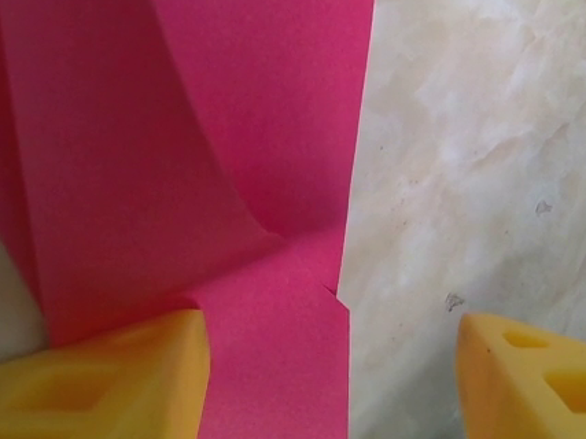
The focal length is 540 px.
quick one: wrist camera frame, up or down for the fingers to point at the paper at [140, 95]

Up.

Is the paper at [140, 95] rightward of where the gripper currently is? (yes/no)

No.

